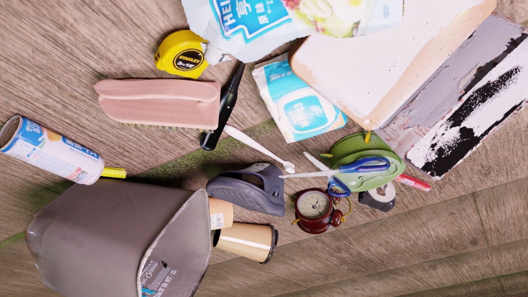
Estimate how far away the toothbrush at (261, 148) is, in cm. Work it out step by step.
Edge pixels: (224, 126), (294, 171)
Actual size parallel to the image plane ~ 13.6 cm
Size in the image = sqrt((294 - 224)**2 + (171 - 126)**2) = 83 px
Focal length ~ 380 px
Depth = focal length * actual size / size in the image = 380 * 13.6 / 83 = 62.3 cm
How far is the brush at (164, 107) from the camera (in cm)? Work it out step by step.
Edge pixels: (98, 96), (219, 106)
Actual size parallel to the image plane ~ 14.8 cm
Size in the image = sqrt((219 - 98)**2 + (106 - 96)**2) = 121 px
Depth = focal length * actual size / size in the image = 380 * 14.8 / 121 = 46.5 cm
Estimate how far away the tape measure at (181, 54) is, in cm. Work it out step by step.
Edge pixels: (155, 63), (208, 63)
Actual size parallel to the image plane ~ 6.0 cm
Size in the image = 208 - 155 = 53 px
Depth = focal length * actual size / size in the image = 380 * 6.0 / 53 = 43.0 cm
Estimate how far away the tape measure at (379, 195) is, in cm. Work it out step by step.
Edge pixels: (358, 197), (395, 197)
Actual size parallel to the image plane ~ 7.2 cm
Size in the image = 395 - 358 = 37 px
Depth = focal length * actual size / size in the image = 380 * 7.2 / 37 = 73.9 cm
